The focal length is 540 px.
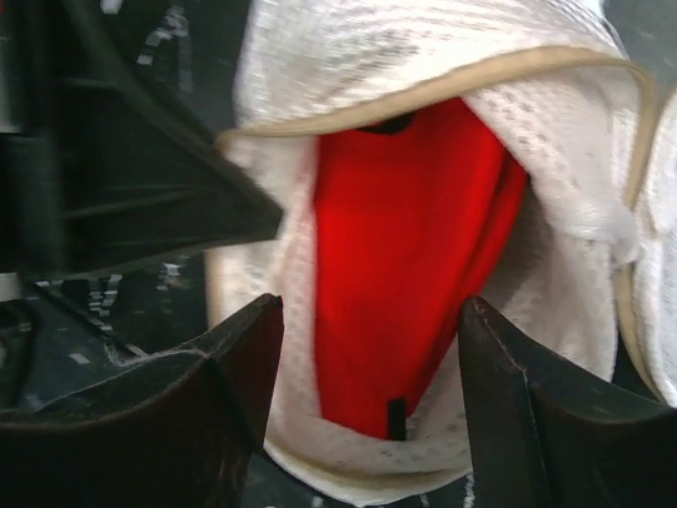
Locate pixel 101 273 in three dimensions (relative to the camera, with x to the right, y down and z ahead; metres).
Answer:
(-0.075, 0.006, 0.183)

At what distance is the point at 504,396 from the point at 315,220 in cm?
13.3

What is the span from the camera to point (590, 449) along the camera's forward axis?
0.154 feet

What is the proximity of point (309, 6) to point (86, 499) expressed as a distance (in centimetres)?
14.1

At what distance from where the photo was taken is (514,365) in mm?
88

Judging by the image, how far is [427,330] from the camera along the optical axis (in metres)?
0.162

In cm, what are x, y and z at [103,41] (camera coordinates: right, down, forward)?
(-6.3, -5.8, 15.2)

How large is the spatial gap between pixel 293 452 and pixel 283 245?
7.5 centimetres

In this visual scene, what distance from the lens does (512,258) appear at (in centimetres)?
18.6

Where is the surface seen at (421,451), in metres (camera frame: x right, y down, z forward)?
(0.026, 0.061, 0.166)

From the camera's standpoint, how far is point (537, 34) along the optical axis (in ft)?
0.425

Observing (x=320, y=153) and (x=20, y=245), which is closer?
(x=20, y=245)

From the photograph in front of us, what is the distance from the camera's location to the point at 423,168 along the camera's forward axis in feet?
0.564

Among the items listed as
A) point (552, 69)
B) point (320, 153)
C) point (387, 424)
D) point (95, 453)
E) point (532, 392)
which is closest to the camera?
point (95, 453)

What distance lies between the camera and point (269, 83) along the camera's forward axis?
0.588 ft

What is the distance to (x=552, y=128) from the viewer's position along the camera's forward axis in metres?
0.133

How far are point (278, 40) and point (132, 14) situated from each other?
0.511 ft

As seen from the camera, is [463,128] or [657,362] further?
[657,362]

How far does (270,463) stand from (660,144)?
0.743 feet

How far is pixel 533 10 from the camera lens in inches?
5.29

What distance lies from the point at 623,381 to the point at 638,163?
79mm

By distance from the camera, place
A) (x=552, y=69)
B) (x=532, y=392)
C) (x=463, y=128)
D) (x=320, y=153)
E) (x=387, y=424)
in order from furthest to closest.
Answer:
1. (x=320, y=153)
2. (x=387, y=424)
3. (x=463, y=128)
4. (x=552, y=69)
5. (x=532, y=392)

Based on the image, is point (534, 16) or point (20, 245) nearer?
point (534, 16)
